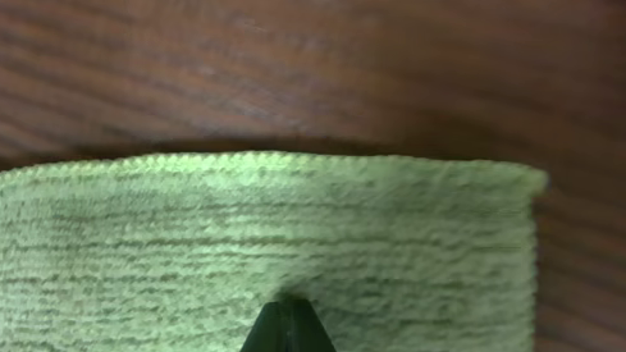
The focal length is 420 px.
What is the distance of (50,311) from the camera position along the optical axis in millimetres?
100

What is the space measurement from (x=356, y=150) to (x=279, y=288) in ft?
0.12

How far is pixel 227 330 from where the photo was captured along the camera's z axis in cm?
9.6

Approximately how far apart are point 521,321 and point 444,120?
0.152 feet

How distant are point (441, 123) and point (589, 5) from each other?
1.37 inches

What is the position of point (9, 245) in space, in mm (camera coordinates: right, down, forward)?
(-77, 18, 99)

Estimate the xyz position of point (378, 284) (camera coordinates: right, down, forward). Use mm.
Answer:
(14, 24, 93)

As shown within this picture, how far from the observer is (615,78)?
85mm

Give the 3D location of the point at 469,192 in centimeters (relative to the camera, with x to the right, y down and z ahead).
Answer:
(3.3, 0.4, 9.0)

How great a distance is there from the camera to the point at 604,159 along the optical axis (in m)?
0.09

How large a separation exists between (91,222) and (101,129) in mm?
23

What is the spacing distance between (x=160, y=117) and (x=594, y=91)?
0.09 meters

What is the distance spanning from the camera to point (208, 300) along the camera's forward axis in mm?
96

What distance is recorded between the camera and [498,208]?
3.53 inches

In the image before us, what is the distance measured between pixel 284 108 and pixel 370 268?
1.58 inches

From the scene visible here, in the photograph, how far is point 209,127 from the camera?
0.313 feet

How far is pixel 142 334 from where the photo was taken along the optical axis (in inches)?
3.86

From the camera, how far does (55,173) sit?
0.316ft
